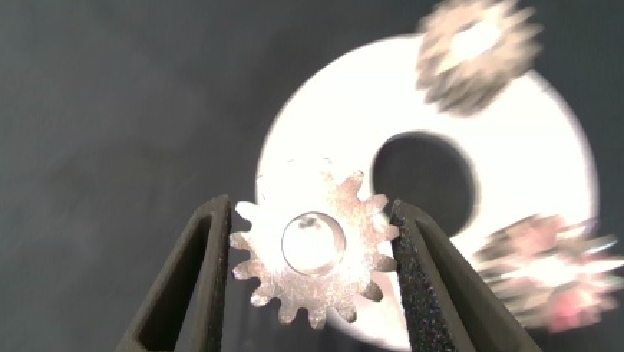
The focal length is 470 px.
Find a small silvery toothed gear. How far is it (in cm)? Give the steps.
Pixel: (547, 266)
Endpoints: (519, 221), (599, 319)
Apparent span = √((599 - 519)² + (319 - 221)²) = 127 px
Physical span ≈ 4.3 cm
Depth = focal length · physical span / apparent span = 470 · 4.3 / 127 = 15.9 cm
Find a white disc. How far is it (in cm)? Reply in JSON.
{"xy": [359, 105], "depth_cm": 20.3}
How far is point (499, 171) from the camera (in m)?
0.198
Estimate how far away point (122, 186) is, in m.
0.209
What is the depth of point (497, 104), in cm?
20.1
